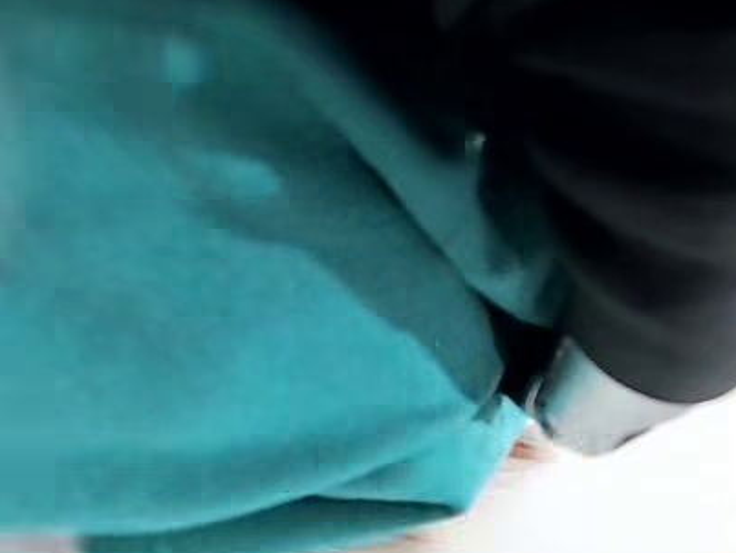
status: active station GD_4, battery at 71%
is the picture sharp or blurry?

pretty blurry

Depth reading at pixel (577,74)? In centimeters, please. Answer in a sentence.

Pixel (577,74) lies at roughly 6.1 centimetres from the camera.

From where this photo was taken, how far away is the teal cloth at (132,326)? In centimeters, please. Answer in a sentence.

From the look of it, the teal cloth at (132,326) is 8.1 centimetres from the camera.

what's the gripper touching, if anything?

looks like a teal cloth

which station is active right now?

GD_4

What is the Euclidean distance between the teal cloth at (132,326) and pixel (586,405)? In centimeters, please. Answer in a sentence.

The teal cloth at (132,326) and pixel (586,405) are 7.4 centimetres apart.

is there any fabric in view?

yes, there is

